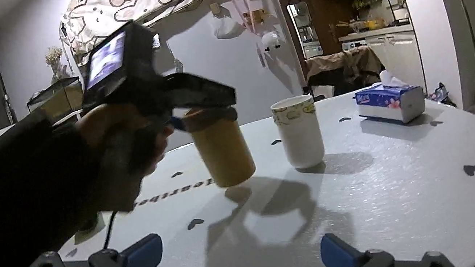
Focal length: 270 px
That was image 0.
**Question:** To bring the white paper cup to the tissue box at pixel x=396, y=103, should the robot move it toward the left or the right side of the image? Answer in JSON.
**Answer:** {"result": "right"}

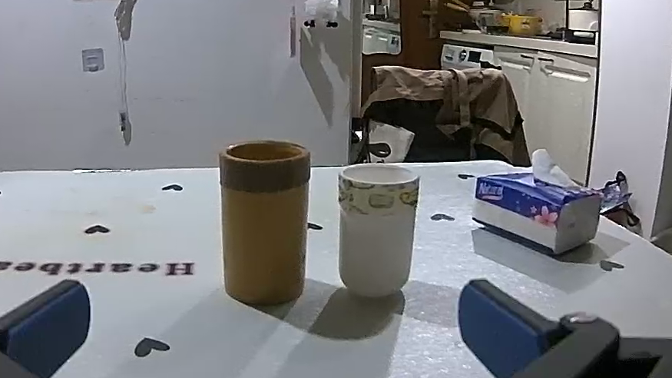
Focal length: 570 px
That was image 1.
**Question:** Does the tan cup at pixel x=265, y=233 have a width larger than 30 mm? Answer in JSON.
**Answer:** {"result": true}

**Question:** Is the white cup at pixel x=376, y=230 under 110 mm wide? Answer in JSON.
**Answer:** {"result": true}

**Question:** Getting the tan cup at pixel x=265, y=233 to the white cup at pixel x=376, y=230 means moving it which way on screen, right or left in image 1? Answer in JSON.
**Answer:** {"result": "right"}

